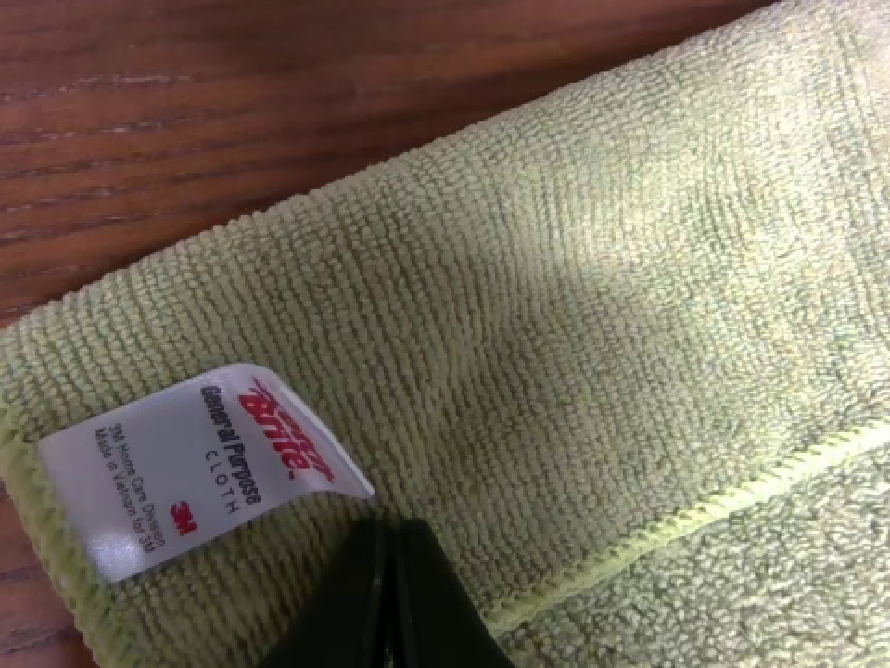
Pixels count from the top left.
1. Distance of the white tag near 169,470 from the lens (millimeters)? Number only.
87
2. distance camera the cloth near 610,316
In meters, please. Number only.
0.103
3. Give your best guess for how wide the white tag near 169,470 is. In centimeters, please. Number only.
2.3
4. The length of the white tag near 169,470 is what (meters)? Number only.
0.038
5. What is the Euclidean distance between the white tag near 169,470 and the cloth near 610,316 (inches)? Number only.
3.0
